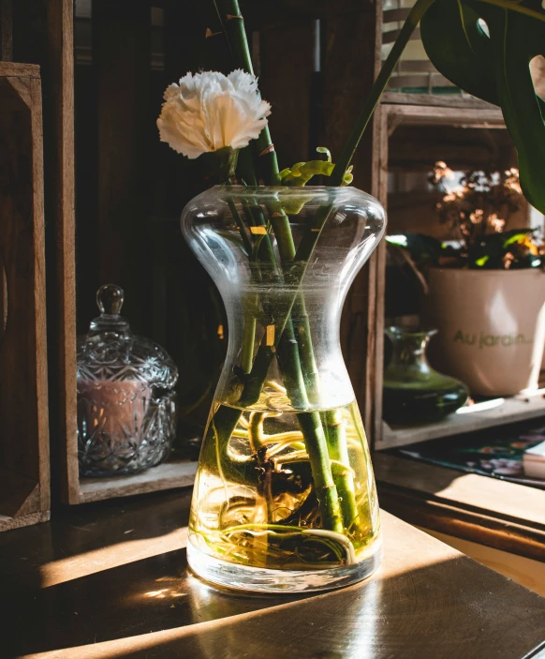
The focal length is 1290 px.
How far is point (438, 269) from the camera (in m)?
1.25
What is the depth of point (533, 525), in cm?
95.4
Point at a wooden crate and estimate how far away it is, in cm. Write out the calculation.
Position in the image: (388, 127)
Edges: (421, 96), (438, 436)
Span in pixels = sqrt((438 - 421)^2 + (436 - 96)^2) = 340 px
True span: about 29.0 cm
Distance = focal length * true span / span in pixels = 1290 * 29.0 / 340 = 110.0 cm
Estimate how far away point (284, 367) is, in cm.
82.9
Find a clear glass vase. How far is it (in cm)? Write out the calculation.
Position in the image: (283, 391)
Edges: (283, 188), (286, 591)
Span in pixels = sqrt((286 - 283)^2 + (591 - 188)^2) = 403 px
True span: about 25.9 cm
Distance = focal length * true span / span in pixels = 1290 * 25.9 / 403 = 82.9 cm
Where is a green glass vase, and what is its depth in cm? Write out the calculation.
Position in the image: (417, 382)
Edges: (396, 327), (432, 422)
Span in pixels = sqrt((432 - 396)^2 + (422 - 327)^2) = 102 px
True span: about 9.1 cm
Distance = focal length * true span / span in pixels = 1290 * 9.1 / 102 = 115.1 cm
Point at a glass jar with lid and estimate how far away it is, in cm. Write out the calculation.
Position in the image: (123, 395)
Edges: (111, 284), (128, 473)
Span in pixels = sqrt((128 - 111)^2 + (473 - 284)^2) = 190 px
True span: about 14.7 cm
Distance = focal length * true span / span in pixels = 1290 * 14.7 / 190 = 99.8 cm
